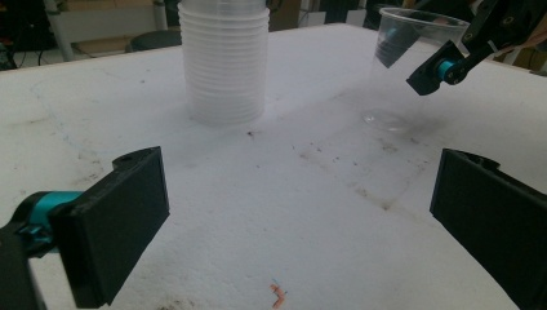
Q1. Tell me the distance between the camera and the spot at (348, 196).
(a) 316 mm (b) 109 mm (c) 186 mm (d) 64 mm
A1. c

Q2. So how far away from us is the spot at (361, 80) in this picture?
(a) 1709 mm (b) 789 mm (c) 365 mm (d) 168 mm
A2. c

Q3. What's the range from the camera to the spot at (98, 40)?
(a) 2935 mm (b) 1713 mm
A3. b

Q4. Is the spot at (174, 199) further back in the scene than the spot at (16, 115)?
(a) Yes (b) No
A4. b

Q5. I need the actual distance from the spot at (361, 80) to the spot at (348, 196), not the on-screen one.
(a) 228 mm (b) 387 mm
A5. a

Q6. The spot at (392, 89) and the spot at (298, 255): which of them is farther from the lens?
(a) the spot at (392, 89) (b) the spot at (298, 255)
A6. a

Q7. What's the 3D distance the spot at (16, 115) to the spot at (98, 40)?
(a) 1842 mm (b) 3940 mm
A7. a

